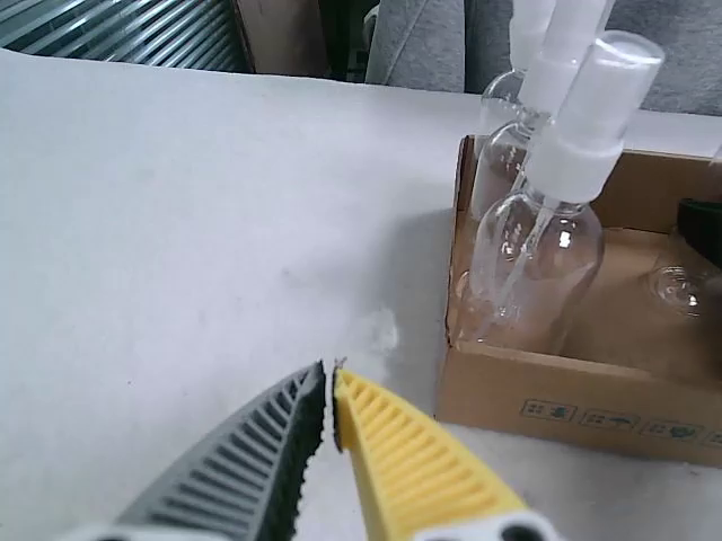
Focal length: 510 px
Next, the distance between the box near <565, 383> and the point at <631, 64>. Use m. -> That's roughly 0.10m.
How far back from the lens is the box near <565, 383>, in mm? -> It's roughly 173mm from the lens.
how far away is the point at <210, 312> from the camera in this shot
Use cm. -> Roughly 25cm.
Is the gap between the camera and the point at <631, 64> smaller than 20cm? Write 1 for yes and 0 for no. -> 1
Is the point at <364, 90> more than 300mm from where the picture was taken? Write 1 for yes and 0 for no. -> 1
